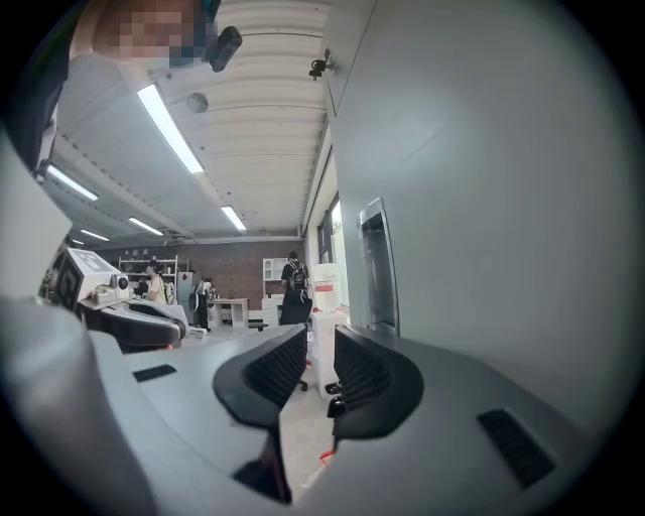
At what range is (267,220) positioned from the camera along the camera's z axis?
3.828 metres

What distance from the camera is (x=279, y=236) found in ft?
13.943

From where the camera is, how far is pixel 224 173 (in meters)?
2.044

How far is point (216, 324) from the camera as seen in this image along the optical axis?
3.440 m

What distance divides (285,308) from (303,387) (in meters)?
0.916

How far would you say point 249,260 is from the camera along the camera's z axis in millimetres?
4130

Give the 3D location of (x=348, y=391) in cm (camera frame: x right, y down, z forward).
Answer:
(1.7, 9.3, 8.1)

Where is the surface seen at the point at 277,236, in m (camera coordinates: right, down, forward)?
(-1.293, -0.513, 4.242)

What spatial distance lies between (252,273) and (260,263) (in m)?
0.373

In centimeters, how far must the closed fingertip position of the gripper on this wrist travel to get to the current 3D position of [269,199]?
325.8

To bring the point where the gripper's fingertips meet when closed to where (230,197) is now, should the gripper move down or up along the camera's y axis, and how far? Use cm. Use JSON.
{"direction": "up", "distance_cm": 120.3}

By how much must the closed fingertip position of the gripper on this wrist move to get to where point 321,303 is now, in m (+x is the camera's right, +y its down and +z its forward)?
(0.000, 0.413, 1.280)

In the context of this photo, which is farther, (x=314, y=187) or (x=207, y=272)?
(x=207, y=272)

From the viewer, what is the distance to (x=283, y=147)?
69.30 inches

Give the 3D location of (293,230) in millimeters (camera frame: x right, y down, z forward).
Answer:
(-843, -698, 4348)

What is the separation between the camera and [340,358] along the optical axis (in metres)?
0.096

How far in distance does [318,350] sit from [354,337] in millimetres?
1400

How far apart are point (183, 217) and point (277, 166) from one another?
289.6 cm

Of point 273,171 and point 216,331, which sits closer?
point 273,171

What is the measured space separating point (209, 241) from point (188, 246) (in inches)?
33.62

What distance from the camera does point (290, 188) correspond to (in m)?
2.686

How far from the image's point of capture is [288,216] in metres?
3.729

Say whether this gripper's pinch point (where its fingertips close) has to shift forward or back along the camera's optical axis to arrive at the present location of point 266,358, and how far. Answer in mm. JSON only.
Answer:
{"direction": "back", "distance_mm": 48}

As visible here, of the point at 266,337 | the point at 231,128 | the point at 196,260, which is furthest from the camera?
the point at 196,260

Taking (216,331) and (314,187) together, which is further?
(216,331)

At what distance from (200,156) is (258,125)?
1.028 m

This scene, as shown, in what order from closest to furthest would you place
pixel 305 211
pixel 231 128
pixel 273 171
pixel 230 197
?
1. pixel 231 128
2. pixel 273 171
3. pixel 230 197
4. pixel 305 211
